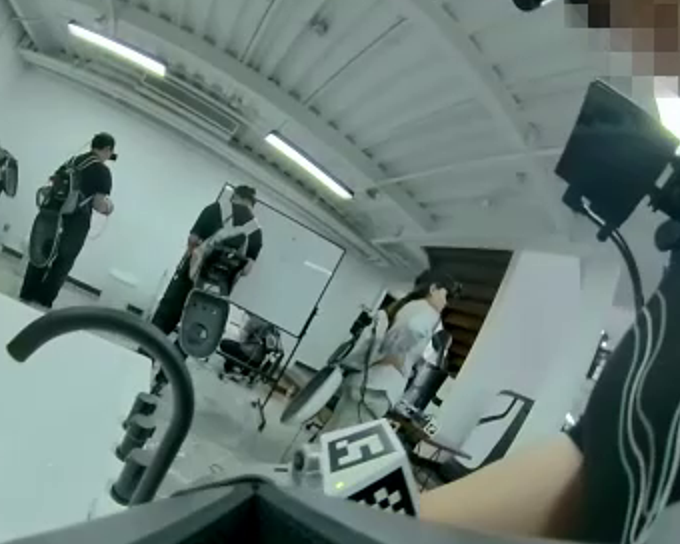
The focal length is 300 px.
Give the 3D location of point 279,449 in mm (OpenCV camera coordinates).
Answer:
(-403, 1301, 1945)

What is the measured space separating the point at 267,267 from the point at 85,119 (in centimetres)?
323.0

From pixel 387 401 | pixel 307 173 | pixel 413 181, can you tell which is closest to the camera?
pixel 387 401

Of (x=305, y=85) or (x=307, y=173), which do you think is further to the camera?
(x=307, y=173)

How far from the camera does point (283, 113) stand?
2784 mm

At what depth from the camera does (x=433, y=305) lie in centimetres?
161.4

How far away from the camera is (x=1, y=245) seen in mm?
2252

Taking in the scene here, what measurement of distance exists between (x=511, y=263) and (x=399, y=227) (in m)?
1.711

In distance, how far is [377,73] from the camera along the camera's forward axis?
2209 millimetres

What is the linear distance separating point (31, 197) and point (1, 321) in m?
3.553

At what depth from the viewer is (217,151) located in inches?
140.82

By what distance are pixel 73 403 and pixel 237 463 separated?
116.0cm

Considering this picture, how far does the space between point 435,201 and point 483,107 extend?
146.1cm

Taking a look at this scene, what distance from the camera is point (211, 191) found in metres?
3.776

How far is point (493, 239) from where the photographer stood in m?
3.043

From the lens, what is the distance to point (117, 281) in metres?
2.601

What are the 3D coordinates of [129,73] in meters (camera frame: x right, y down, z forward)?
(-2.254, -2.509, 2.803)

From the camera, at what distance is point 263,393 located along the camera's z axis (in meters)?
3.093

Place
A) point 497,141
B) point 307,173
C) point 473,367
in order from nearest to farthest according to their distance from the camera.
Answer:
point 497,141 → point 473,367 → point 307,173

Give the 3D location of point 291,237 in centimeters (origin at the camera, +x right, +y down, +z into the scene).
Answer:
(-39.1, -29.3, 249.0)

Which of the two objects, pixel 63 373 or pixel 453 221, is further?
pixel 453 221

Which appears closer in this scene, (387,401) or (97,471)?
(97,471)

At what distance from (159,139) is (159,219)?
1.068 metres
